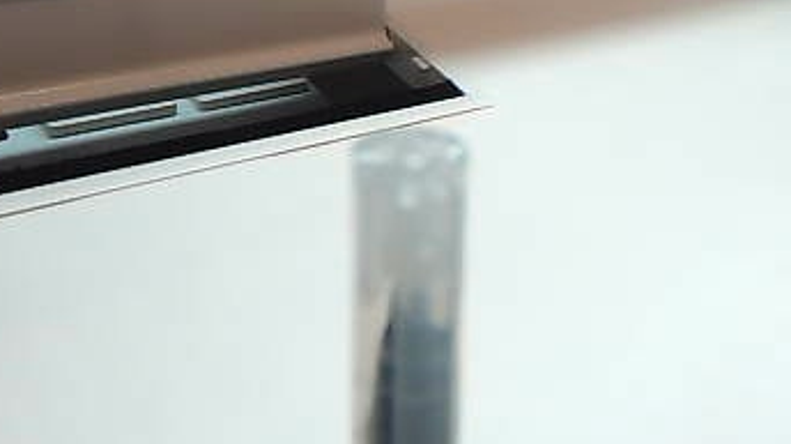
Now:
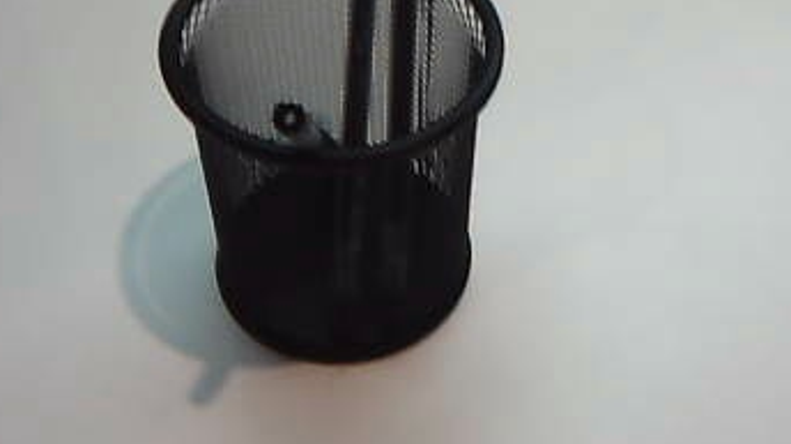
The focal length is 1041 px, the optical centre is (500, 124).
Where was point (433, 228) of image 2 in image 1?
out of view
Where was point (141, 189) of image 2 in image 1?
out of view
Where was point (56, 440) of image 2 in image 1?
out of view
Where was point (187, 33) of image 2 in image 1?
out of view
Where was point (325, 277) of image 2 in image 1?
out of view
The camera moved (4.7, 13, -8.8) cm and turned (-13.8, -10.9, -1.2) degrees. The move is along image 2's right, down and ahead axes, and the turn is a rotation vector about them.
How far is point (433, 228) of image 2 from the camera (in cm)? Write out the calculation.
Match in image 1: out of view, so can't triangulate
Depth by eye: about 29.7 cm
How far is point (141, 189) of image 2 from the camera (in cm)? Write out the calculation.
Match in image 1: out of view, so can't triangulate
Depth by eye: about 36.1 cm
